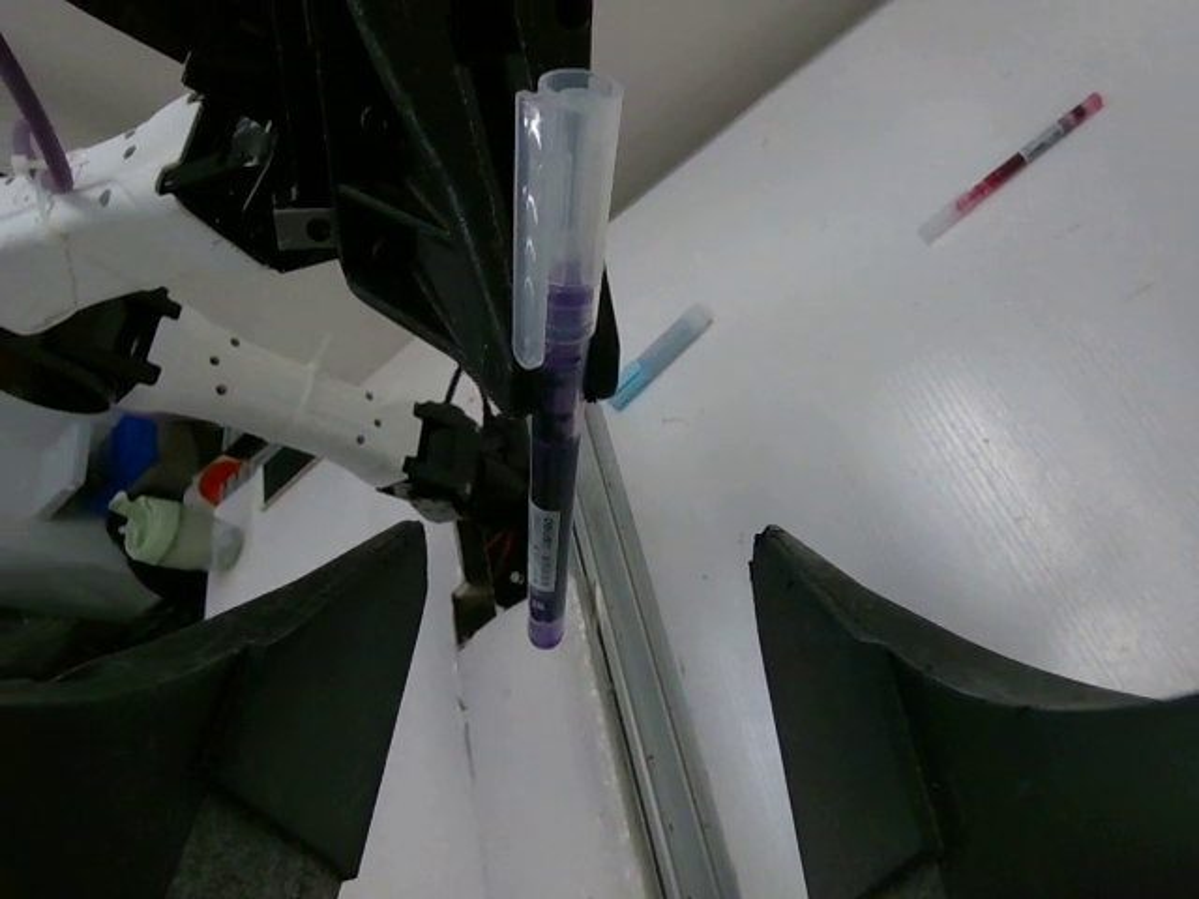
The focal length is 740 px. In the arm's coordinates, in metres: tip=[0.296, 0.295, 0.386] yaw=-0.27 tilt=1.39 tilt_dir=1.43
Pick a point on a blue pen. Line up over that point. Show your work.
Blue pen: at (544, 253)
Going straight down, the gripper lands at: (973, 720)
Error right in the image ≈ 0.023 m (measured parallel to the ground, though from here the point appears left of the landing spot)
Error up in the image ≈ 0.031 m
Image right, in the arm's axes = (cos(yaw), sin(yaw)) = (cos(-0.27), sin(-0.27)) = (0.964, -0.267)
Image up, in the arm's axes = (-sin(yaw), cos(yaw)) = (0.267, 0.964)
Move = error right * image right + error up * image up = 0.023 * (0.964, -0.267) + 0.031 * (0.267, 0.964) = (0.030, 0.024) m
New position = tip + move = (0.296, 0.295) + (0.030, 0.024) = (0.326, 0.319) m
Length of the move = sqrt(0.030^2 + 0.024^2) = 0.038 m
Already lined up (within 0.02 m)? 0.038 >= 0.02, so no
